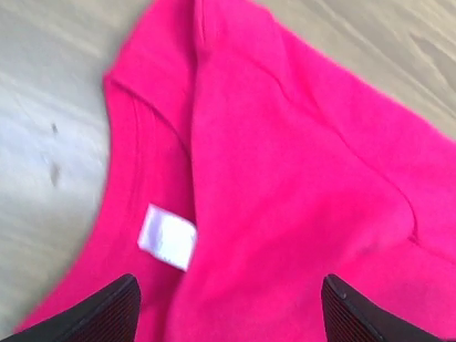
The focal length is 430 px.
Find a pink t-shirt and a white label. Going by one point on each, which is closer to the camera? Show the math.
Pink t-shirt: at (303, 175), depth ~ 30.4 cm
White label: at (168, 236), depth ~ 25.2 cm
Comparison: 25.2 < 30.4
Answer: white label
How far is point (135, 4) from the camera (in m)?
0.254
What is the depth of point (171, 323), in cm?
27.0
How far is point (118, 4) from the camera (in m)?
0.250
